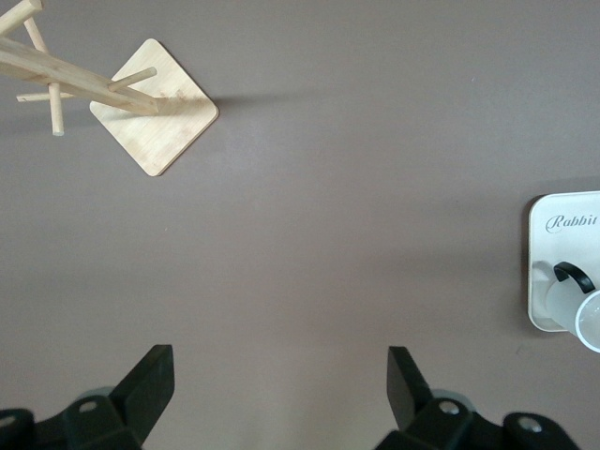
**What's the camera's distance to the tray at (563,220)?
A) 55.5 centimetres
B) 85.3 centimetres
C) 131.2 centimetres
D) 36.1 centimetres**
A

**How far would I have to move to get from the spot at (98,372) to the tray at (563,220) in a straight line?
A) 170.8 centimetres
B) 345.5 centimetres
C) 84.4 centimetres
D) 41.7 centimetres**
C

**How far does the camera sit from the spot at (105,132)?
A) 60.7 centimetres
B) 13.1 centimetres
C) 130.6 centimetres
D) 28.2 centimetres**
A

**Depth reading at the cup at (574,314)?
A) 49.8 centimetres
B) 32.2 centimetres**
A

